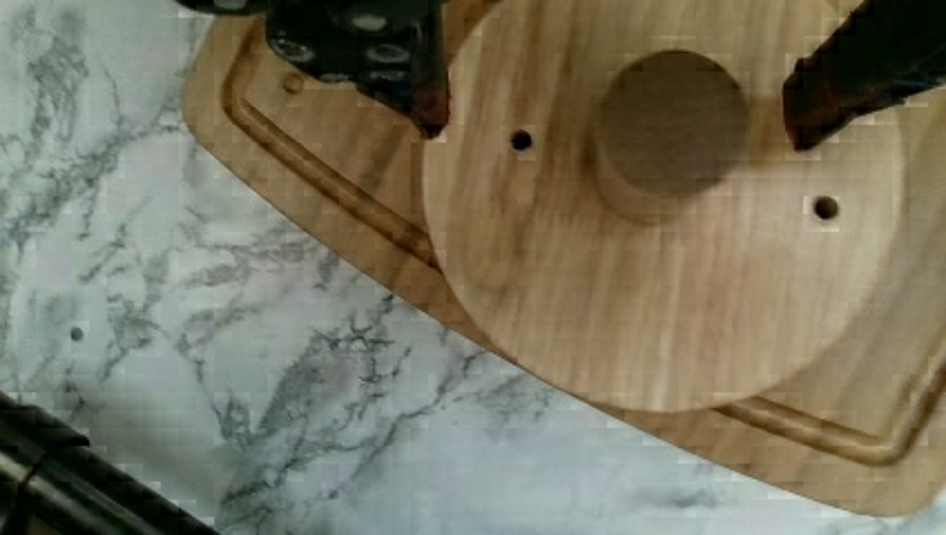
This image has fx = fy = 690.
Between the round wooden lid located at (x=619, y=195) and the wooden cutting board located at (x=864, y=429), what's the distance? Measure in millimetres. 125 mm
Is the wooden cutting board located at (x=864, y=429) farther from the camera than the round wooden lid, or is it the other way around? the wooden cutting board
